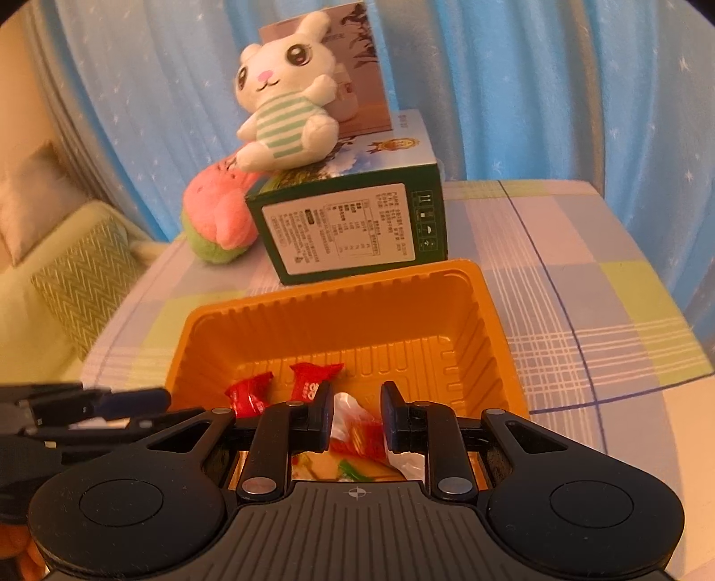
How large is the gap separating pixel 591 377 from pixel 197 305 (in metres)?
0.472

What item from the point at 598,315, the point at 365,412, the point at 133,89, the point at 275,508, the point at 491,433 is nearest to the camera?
the point at 275,508

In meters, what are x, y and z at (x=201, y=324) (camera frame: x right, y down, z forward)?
(-0.150, 0.015, 0.297)

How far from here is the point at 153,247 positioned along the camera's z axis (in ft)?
3.487

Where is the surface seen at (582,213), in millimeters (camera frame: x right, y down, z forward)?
(324, -138, 388)

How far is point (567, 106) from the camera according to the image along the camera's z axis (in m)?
0.396

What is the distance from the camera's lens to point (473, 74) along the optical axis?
0.452m

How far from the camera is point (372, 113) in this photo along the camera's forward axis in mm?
373

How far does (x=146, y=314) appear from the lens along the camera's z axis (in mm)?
443

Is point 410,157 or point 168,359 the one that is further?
point 168,359

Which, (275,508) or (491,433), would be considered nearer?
(275,508)

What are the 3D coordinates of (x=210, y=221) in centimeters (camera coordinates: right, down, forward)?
(-19.9, -11.9, 41.2)

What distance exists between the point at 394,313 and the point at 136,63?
3.426 feet

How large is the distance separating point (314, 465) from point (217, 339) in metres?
0.154

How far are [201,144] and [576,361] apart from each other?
3.167ft

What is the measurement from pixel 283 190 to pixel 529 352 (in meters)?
0.283

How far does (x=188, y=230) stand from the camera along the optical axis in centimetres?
44.6

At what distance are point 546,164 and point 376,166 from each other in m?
0.426

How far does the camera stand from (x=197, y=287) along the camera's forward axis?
457 millimetres

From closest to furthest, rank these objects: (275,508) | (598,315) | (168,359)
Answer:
1. (275,508)
2. (598,315)
3. (168,359)

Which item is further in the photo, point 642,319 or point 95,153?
point 95,153

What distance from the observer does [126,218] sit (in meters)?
1.121

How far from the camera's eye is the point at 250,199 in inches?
12.96
